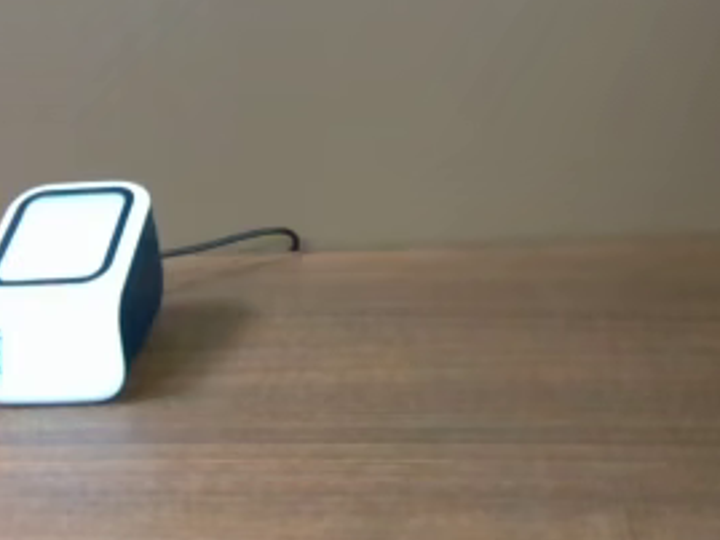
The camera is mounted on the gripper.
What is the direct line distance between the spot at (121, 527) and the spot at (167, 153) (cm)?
About 30.6 cm
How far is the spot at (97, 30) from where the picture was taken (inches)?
About 23.1 in
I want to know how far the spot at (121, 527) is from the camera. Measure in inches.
About 15.2 in
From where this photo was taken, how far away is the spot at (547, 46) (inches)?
About 22.0 in
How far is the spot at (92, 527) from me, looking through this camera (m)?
About 0.389 m
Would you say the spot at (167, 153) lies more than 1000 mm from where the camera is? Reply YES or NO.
NO
